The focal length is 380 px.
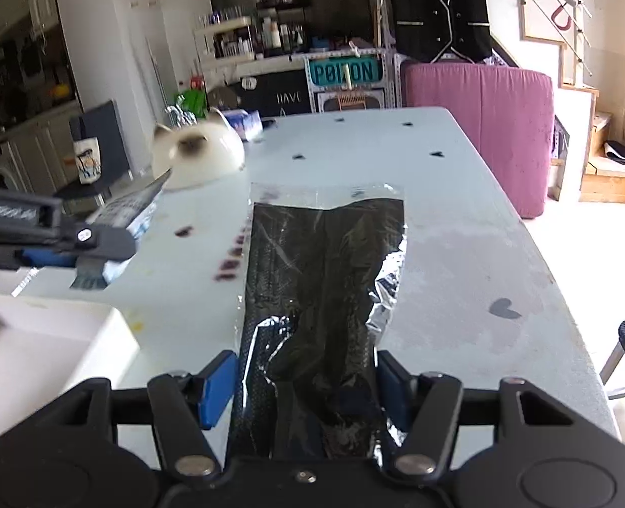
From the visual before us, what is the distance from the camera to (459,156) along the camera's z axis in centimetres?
60.6

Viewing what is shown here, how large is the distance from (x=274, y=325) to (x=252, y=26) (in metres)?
2.05

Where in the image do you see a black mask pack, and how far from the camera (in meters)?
[325,278], 0.161 meters

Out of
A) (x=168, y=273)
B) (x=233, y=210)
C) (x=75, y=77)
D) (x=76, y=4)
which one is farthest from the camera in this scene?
(x=75, y=77)

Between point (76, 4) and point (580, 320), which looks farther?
point (76, 4)

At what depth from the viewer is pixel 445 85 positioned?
148.5cm

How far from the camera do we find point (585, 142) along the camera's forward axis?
1.62m

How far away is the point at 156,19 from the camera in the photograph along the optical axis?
1932mm

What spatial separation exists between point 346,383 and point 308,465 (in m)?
0.08

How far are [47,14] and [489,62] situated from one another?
2.57 metres

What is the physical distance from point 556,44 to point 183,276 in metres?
2.01

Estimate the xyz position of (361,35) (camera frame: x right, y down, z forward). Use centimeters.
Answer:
(28.7, -126.6, 190.0)

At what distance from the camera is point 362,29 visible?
188.2 centimetres

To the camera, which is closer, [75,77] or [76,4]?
[76,4]

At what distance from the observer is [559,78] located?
4.835 ft

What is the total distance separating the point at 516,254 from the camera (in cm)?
36.6

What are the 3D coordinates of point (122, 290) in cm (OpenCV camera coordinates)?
(-22.5, 4.2, 40.4)

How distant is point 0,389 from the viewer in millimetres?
274
